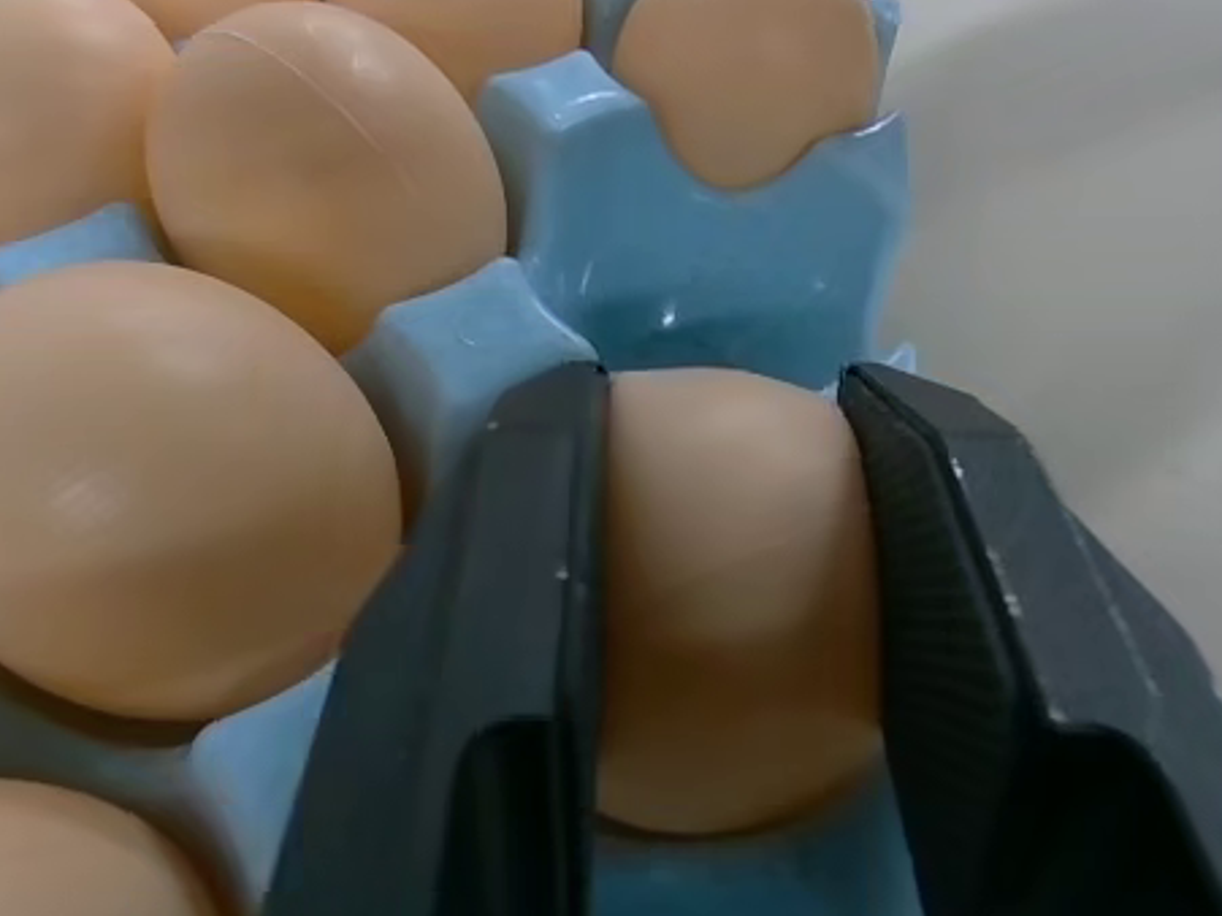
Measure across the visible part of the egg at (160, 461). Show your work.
True size ≈ 3.4 cm
Edge pixels: (24, 675), (262, 303)
Size in the image = √((262 - 24)² + (675 - 303)²) = 442 px
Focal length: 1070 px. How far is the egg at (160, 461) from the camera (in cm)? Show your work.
Depth = focal length · true size / size in the image = 1070 · 3.4 / 442 = 8.2 cm
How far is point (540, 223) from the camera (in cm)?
11.6
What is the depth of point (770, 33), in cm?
12.0
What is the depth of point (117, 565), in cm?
7.7
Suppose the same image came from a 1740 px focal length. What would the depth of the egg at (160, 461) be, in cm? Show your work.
Depth = focal length · true size / size in the image = 1740 · 3.4 / 442 = 13.4 cm
